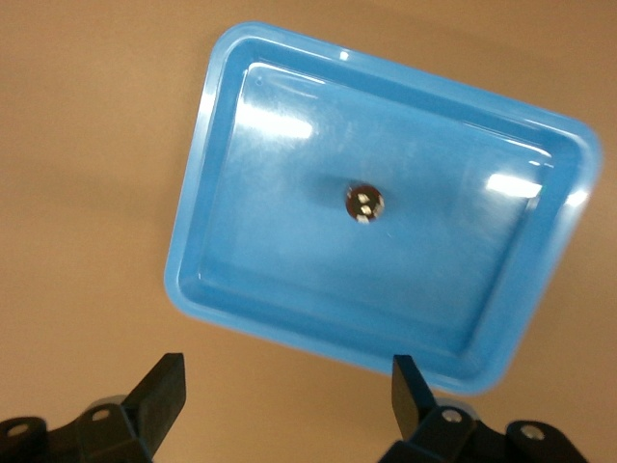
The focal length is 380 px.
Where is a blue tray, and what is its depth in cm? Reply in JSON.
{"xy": [483, 176], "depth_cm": 34.0}
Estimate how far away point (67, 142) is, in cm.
34.8
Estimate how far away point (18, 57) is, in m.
0.333
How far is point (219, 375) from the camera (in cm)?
40.0
